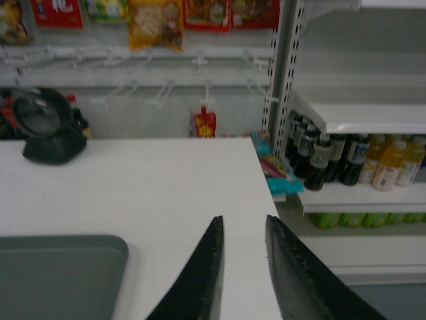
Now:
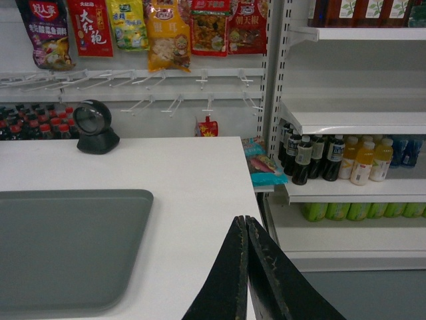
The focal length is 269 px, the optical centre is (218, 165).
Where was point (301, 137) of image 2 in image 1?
[318, 134]
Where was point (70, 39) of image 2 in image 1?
[24, 4]
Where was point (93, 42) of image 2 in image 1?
[55, 8]
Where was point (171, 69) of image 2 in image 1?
[158, 46]
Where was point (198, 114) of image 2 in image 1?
[193, 105]
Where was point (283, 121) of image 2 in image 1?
[293, 113]
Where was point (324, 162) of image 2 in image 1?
[343, 163]
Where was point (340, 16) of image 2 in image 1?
out of view
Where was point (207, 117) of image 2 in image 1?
[203, 107]
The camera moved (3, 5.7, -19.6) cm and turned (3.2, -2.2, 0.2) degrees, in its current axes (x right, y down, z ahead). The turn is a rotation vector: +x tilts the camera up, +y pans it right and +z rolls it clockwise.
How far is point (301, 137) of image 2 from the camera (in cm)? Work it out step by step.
In image 1: (318, 134)
Lens distortion: small
With the camera's turn undone = (318, 134) rotated by (-3.2, 2.2, -0.2) degrees = (329, 148)
Disparity in x = 329 - 301 = 28 px
Pixels from centre = 329 - 218 = 111 px
Depth = (focal length * move right - pixels from centre * move ahead) / disparity = (269 * 3 - 111 * (-19.6)) / 28 = (807 - (-2175.6)) / 28 = 2982.6 / 28 = 106.5 cm
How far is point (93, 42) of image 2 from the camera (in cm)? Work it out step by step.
In image 1: (55, 8)
Lens distortion: small
With the camera's turn undone = (55, 8) rotated by (-3.2, 2.2, -0.2) degrees = (73, 31)
Disparity in x = 73 - 93 = -20 px
Pixels from centre = 73 - 218 = -145 px
Depth = (focal length * move right - pixels from centre * move ahead) / disparity = (269 * 3 - (-145) * (-19.6)) / (-20) = (807 - 2842) / (-20) = -2035 / (-20) = 101.8 cm
